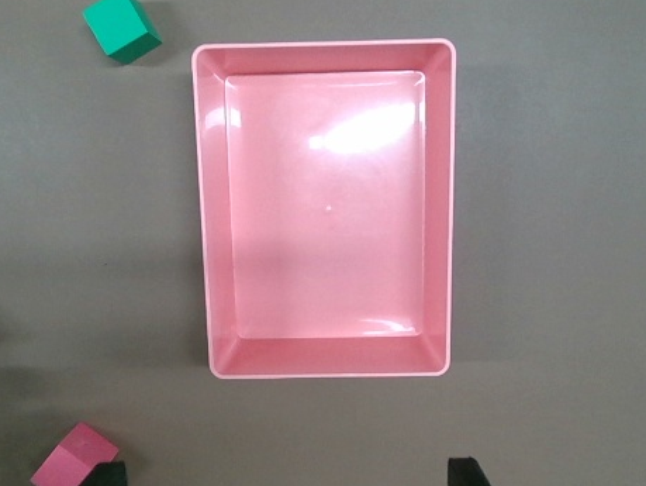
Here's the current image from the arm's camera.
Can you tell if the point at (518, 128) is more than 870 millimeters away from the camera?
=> no
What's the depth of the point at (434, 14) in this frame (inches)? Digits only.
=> 23.1
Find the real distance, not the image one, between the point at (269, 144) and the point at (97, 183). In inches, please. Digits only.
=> 7.9
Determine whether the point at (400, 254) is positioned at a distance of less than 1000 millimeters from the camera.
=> yes
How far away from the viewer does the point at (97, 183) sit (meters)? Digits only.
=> 0.617
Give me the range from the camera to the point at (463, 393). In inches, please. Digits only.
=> 25.4
